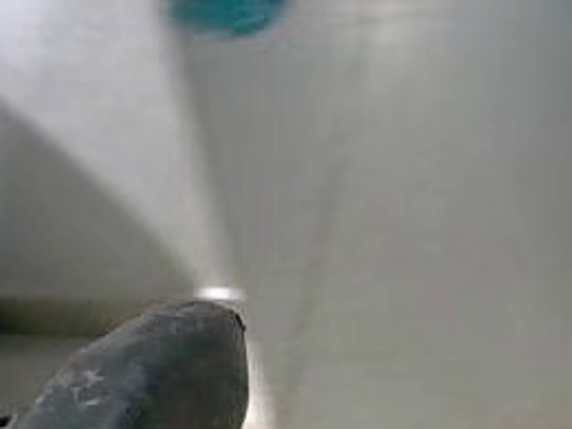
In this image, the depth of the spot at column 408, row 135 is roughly 54 cm.
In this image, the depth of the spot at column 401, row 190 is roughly 56 cm.
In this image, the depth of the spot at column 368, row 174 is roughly 55 cm.
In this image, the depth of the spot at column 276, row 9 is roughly 50 cm.
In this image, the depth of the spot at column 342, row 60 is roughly 51 cm.
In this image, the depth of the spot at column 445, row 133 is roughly 53 cm.
